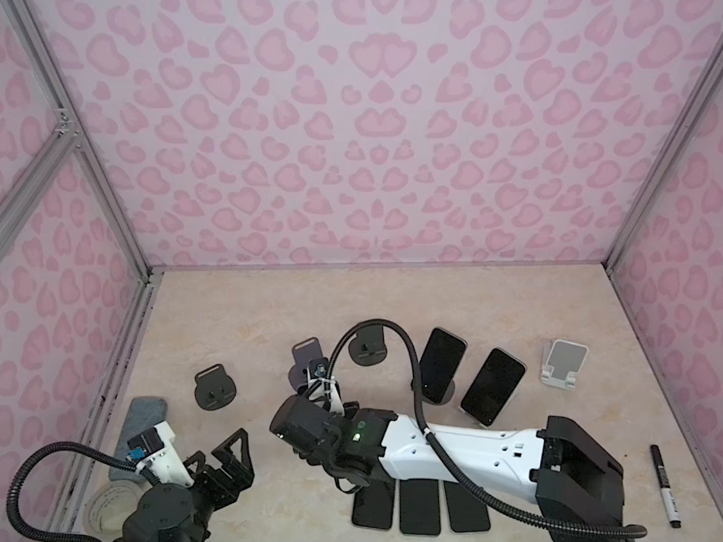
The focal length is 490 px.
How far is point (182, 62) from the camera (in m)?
0.884
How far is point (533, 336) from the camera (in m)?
1.098
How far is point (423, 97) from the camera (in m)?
0.950
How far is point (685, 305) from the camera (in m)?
1.029
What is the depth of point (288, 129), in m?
0.985
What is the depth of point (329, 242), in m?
1.205
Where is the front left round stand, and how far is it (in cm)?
(214, 390), 96.1 cm
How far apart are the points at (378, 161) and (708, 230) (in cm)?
66.5
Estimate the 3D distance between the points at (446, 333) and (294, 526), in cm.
43.1
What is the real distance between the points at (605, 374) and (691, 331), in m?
0.189
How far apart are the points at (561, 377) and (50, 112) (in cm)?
110.9
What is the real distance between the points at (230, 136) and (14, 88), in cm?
36.2
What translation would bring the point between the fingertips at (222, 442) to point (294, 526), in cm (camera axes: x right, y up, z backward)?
9.5, -17.3, -10.8
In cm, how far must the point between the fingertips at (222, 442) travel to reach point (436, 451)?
34.9
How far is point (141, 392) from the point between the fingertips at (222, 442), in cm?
36.8
